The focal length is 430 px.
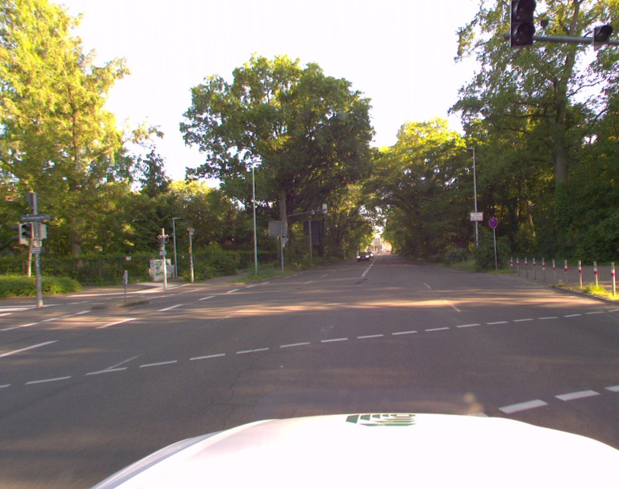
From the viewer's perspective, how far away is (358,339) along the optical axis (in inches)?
295

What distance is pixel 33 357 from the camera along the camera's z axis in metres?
8.73

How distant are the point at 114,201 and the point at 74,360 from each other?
88.9 ft

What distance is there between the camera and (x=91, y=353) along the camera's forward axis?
859 cm

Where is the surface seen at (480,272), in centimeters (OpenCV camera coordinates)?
(1097, 173, 2574)

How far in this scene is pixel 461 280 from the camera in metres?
19.5

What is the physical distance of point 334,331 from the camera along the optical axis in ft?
27.8

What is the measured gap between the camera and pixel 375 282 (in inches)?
803

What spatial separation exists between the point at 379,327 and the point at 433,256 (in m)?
37.3

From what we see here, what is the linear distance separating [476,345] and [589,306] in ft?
18.7

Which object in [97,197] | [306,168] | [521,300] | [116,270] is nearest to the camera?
[521,300]

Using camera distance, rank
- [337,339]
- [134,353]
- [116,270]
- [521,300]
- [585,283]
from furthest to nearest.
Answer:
[116,270], [585,283], [521,300], [134,353], [337,339]

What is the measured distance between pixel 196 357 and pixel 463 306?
6911 millimetres

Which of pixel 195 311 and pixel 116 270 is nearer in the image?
pixel 195 311

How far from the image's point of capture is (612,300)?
10.3 m

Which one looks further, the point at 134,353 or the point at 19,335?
the point at 19,335

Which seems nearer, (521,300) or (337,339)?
(337,339)

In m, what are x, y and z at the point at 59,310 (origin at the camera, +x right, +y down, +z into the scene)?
(-8.57, 2.31, 16.55)

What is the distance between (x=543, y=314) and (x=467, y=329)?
2664 millimetres

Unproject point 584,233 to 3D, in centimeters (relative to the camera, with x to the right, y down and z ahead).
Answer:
(1753, -69, 2476)

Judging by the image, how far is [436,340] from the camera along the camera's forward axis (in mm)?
6990

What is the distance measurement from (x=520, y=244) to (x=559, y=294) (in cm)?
3038

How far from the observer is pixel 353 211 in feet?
255
